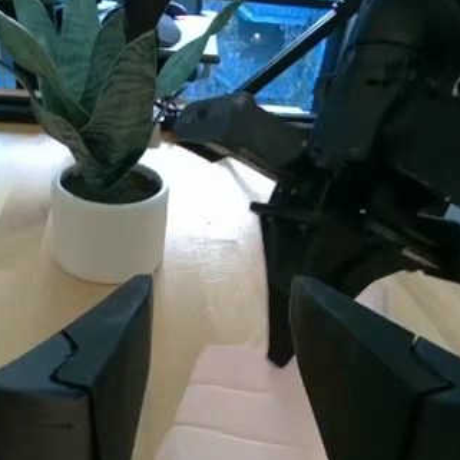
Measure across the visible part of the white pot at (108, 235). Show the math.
Real span ≈ 9.3 cm
Edges: (53, 224), (165, 224)
Apparent span = 165 - 53 = 112 px
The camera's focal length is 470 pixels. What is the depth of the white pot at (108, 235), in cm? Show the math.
Distance from the camera = focal length · real span / apparent span = 470 · 9.3 / 112 = 39.0 cm
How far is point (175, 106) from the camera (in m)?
0.76
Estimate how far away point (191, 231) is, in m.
0.48
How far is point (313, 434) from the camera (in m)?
0.28
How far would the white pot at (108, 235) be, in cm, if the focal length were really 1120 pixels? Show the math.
Distance from the camera = focal length · real span / apparent span = 1120 · 9.3 / 112 = 93.0 cm
